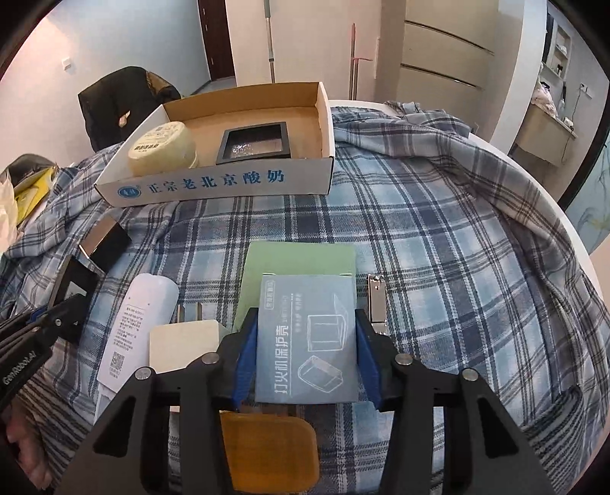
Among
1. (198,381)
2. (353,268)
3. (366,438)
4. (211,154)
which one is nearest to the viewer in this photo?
(198,381)

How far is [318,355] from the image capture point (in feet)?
0.321

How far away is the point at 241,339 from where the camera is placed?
0.291 ft

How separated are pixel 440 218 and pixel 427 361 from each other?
121 millimetres

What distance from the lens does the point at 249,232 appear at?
17.0 cm

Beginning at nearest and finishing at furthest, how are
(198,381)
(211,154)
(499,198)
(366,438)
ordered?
1. (198,381)
2. (366,438)
3. (499,198)
4. (211,154)

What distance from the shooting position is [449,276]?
0.473ft

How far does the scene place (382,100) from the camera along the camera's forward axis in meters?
1.129

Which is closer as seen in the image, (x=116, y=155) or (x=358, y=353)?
(x=358, y=353)

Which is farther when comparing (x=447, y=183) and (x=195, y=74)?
(x=195, y=74)

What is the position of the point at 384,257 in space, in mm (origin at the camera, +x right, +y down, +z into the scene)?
(55, 2, 155)

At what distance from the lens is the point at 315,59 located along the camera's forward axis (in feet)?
3.591

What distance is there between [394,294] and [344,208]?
3.11 inches

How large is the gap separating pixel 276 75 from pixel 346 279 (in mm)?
1605

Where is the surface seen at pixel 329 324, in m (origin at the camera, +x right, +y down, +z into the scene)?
(0.012, 0.032, 0.104)

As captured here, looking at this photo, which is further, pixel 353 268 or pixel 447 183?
pixel 447 183

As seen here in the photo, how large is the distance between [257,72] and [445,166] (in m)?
1.533

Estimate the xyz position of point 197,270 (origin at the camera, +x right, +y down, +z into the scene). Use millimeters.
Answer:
(-75, 11, 152)

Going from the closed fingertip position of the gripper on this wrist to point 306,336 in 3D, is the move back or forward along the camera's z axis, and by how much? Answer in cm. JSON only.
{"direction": "back", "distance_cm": 2.7}

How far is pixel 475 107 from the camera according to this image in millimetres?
845

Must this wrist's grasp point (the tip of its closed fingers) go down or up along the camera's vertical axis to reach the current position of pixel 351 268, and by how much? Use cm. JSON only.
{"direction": "up", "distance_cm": 2.8}

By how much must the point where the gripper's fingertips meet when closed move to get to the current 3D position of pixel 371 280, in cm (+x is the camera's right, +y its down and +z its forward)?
(3.9, -2.1, 0.7)

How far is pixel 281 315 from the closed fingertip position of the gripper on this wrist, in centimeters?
2.7

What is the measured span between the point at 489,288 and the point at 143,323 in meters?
0.238

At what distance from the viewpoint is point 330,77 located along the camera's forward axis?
1198mm

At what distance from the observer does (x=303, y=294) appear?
0.362 ft

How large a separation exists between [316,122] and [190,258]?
21.7 centimetres
